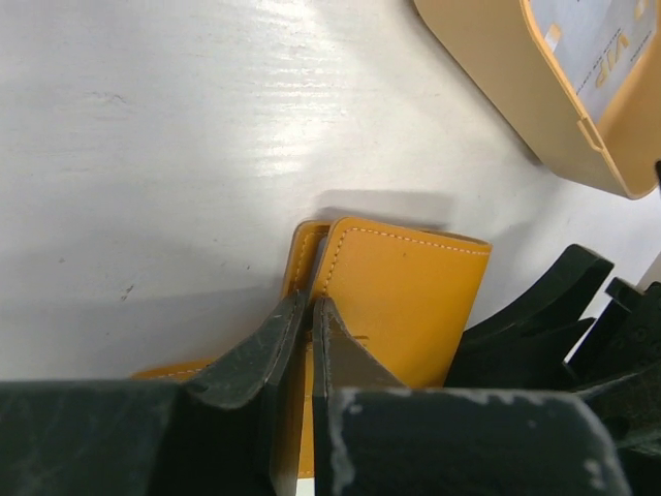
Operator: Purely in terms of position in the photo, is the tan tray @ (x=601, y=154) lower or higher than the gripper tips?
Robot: Higher.
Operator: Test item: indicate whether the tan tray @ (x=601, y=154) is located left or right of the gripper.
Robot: Right.
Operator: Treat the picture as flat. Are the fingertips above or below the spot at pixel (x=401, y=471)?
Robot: Above.
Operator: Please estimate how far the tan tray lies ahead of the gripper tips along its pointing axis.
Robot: 2.0in.
